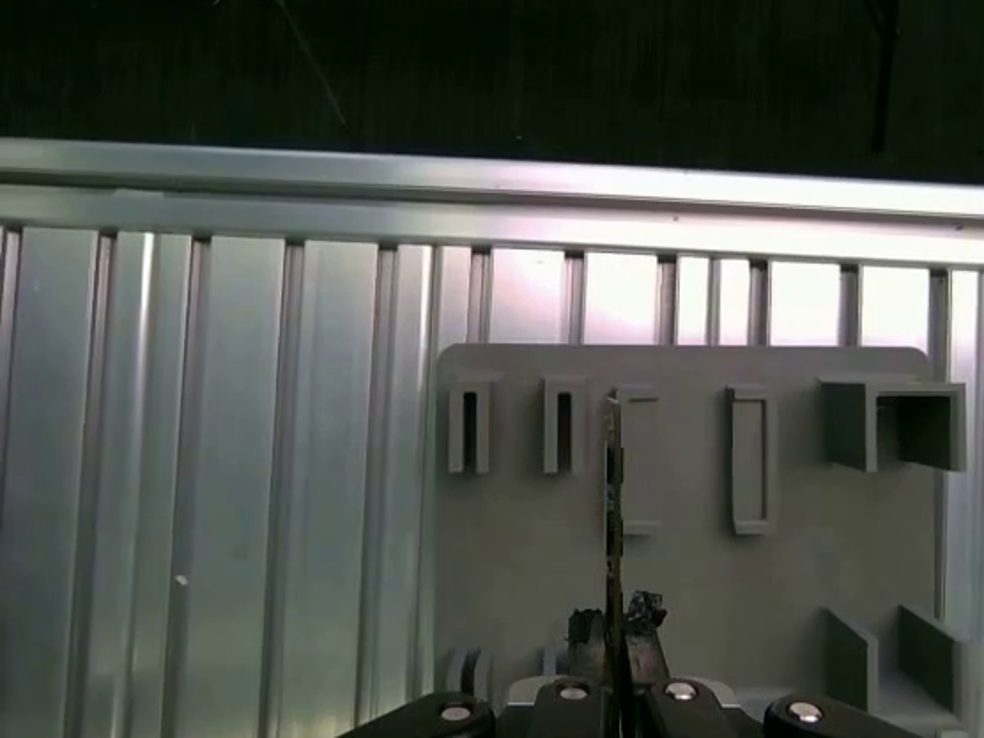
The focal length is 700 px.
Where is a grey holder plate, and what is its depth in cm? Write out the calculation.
Pixel: (781, 494)
Edge pixels: (437, 535), (934, 539)
Size in pixels = √((934 − 437)² + (539 − 535)²) = 497 px
True size ≈ 20.7 cm
Distance from the camera = focal length × true size / size in pixels = 700 × 20.7 / 497 = 29.2 cm
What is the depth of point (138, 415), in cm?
29.0
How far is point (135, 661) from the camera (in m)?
0.29
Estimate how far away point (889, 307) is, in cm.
30.0
